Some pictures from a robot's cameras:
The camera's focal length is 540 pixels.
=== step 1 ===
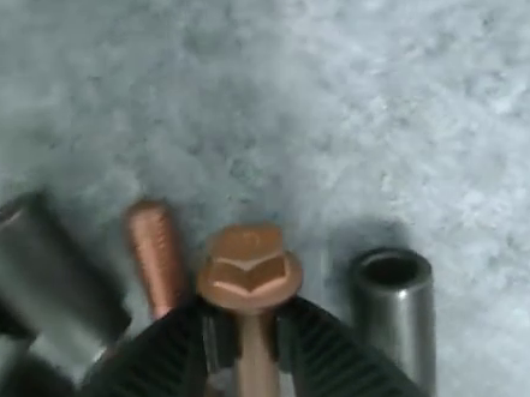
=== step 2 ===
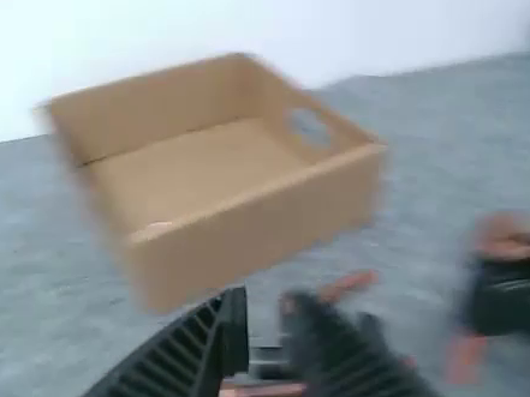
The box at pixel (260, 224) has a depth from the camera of 347 mm.
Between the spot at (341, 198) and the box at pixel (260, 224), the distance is 67 mm.
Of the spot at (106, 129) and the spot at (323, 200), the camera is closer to the spot at (323, 200).
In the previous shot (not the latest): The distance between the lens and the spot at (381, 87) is 107 mm.
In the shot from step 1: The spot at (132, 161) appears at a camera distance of 113 mm.
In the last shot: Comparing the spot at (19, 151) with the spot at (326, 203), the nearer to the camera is the spot at (326, 203).
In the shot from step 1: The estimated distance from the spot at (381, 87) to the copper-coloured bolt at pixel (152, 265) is 60 mm.
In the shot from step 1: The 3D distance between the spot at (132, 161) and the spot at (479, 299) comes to 86 mm.
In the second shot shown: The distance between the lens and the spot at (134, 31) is 490 mm.
